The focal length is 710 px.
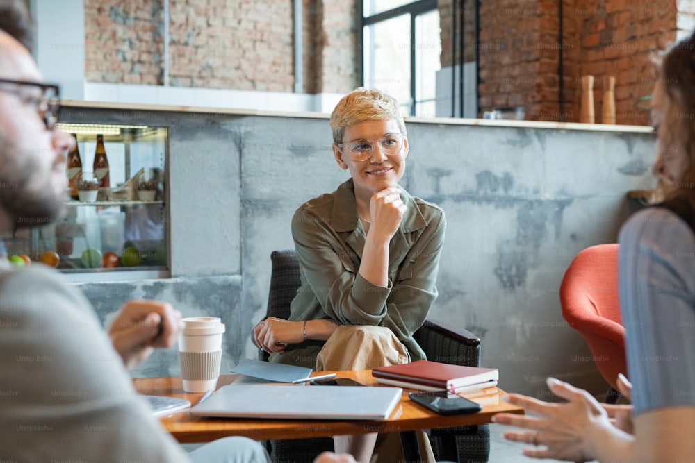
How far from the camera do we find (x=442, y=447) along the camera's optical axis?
148 cm

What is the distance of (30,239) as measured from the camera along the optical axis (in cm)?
273

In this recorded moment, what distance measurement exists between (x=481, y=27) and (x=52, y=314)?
5210 millimetres

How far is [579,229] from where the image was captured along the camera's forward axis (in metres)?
3.74

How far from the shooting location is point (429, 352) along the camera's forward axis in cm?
221

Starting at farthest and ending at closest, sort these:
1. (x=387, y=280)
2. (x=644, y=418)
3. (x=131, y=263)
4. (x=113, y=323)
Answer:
(x=131, y=263), (x=387, y=280), (x=113, y=323), (x=644, y=418)

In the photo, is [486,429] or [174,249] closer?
[486,429]

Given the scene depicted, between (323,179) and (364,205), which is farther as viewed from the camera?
(323,179)

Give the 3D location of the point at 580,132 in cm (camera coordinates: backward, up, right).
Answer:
(-370, 52, 121)

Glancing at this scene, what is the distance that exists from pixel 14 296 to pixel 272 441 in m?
1.50

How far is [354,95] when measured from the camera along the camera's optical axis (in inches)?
86.3

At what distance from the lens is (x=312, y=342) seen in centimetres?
208

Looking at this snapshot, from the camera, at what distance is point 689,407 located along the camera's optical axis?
810 millimetres

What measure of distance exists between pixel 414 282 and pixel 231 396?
87cm

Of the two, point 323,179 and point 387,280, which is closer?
point 387,280

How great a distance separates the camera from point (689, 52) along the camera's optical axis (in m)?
0.90

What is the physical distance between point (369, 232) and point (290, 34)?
622cm

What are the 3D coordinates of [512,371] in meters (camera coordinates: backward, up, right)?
(-3.62, -0.71, 0.84)

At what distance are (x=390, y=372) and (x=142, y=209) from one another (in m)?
1.72

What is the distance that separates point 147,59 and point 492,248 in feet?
15.7

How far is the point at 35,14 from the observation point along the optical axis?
6.08 metres

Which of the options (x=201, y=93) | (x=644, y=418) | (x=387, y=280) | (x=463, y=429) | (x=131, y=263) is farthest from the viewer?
(x=201, y=93)

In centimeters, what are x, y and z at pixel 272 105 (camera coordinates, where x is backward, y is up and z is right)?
(-753, 133, -79)
